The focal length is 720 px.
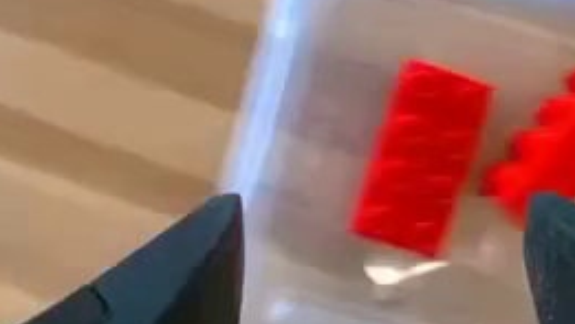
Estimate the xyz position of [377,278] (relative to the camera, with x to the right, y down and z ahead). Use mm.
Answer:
(35, 44, 274)

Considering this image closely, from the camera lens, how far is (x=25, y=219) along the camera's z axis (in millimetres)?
273

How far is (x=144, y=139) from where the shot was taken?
0.893 ft

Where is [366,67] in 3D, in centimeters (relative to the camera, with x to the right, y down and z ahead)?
(3.1, -3.6, 26.9)

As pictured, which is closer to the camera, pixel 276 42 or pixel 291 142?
pixel 276 42

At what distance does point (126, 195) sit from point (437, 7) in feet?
0.449

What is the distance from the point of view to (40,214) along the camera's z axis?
273 millimetres

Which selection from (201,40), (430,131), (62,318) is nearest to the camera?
(62,318)

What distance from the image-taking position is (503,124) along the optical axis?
269 millimetres

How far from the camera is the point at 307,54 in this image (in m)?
0.269

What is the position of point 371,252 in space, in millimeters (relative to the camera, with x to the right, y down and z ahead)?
(32, 34, 274)

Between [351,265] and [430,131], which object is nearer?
[430,131]

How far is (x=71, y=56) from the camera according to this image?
0.271 metres

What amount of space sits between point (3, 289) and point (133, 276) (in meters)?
0.216

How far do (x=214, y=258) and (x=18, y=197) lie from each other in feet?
0.681

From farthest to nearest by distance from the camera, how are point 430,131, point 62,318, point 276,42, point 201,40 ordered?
point 201,40, point 430,131, point 276,42, point 62,318

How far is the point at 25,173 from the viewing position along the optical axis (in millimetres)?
272

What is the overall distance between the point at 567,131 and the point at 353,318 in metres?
0.105

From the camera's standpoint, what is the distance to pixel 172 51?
0.889ft

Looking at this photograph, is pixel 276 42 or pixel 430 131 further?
pixel 430 131

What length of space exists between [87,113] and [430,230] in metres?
0.134

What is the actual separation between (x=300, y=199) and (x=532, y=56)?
4.10 inches

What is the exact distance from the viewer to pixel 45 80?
0.890 feet
